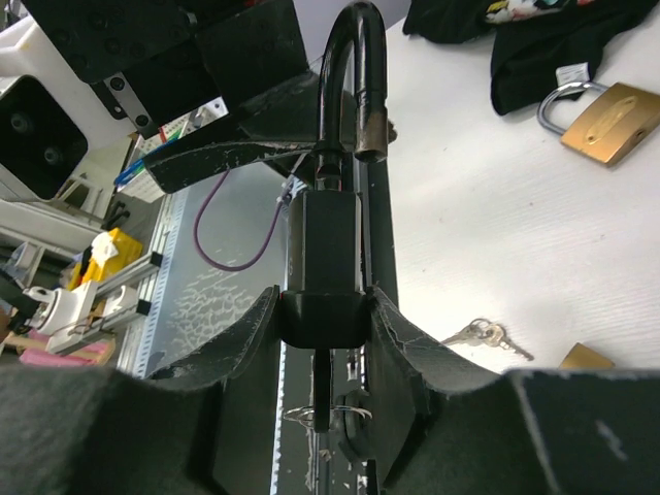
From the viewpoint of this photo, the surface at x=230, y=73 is 7.6 inches away.
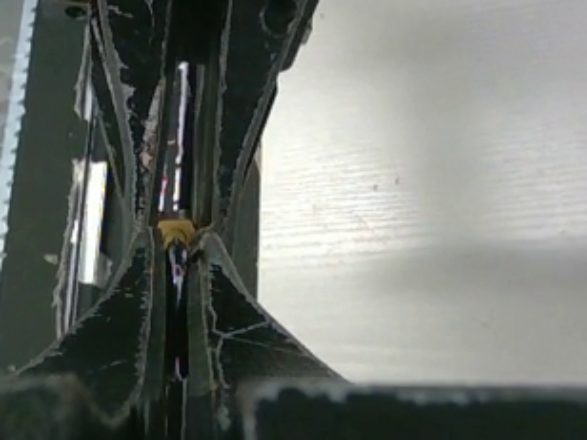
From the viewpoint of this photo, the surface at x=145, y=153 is 6.5 inches away.
